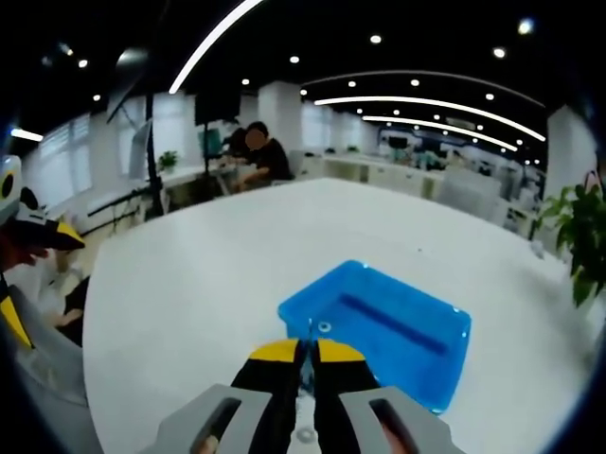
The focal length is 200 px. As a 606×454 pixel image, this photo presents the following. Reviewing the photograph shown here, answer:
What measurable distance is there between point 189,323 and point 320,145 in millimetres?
5118

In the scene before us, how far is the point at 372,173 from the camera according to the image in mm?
2401

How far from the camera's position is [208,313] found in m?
0.227

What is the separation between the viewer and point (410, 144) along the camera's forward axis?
3.904 metres

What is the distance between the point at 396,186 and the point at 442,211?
173.8 cm

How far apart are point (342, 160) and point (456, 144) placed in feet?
9.975

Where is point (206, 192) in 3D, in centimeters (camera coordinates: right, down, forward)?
(-102.4, -50.0, 185.7)

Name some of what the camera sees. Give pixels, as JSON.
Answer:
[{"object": "small ring", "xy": [325, 326]}]

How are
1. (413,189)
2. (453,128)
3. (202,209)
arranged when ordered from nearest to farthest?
(202,209), (413,189), (453,128)

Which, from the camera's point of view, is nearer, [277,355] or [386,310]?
[277,355]

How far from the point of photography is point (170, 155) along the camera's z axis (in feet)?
7.369

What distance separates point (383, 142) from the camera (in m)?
4.448

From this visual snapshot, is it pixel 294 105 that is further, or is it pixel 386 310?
pixel 294 105

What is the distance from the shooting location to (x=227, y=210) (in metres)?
0.595

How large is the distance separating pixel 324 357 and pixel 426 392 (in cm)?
15.2

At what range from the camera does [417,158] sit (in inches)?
151.09

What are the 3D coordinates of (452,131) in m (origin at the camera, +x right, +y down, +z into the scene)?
(3.357, -2.501, 3.172)

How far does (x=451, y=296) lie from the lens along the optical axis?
0.252 m
